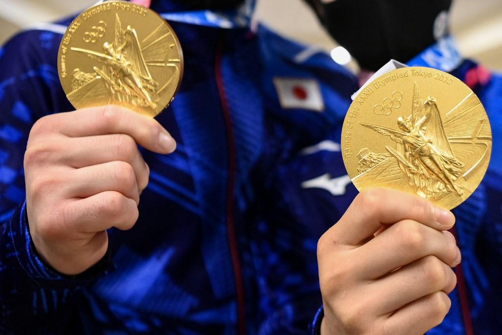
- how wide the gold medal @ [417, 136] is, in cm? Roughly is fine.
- around 8 centimetres
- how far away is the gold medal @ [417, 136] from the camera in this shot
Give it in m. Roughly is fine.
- around 0.34 metres
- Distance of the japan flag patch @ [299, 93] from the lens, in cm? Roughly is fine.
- around 60 centimetres
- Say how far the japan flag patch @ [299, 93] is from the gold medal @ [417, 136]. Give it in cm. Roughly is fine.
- around 27 centimetres
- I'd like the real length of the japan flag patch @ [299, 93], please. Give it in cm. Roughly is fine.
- around 5 centimetres
